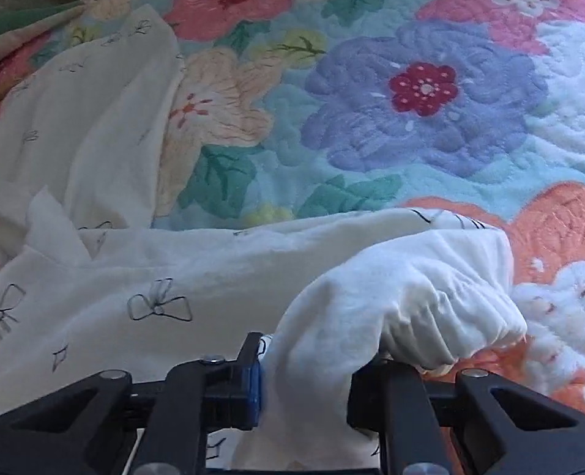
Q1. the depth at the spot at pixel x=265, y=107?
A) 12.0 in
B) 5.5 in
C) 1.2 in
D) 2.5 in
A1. A)

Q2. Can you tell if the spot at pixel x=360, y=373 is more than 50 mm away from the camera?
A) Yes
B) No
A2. A)

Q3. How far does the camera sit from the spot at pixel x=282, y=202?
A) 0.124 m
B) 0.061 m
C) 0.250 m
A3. C)

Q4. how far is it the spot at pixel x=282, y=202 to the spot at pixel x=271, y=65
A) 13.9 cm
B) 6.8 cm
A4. A)

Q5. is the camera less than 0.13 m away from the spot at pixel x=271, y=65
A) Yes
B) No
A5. B)

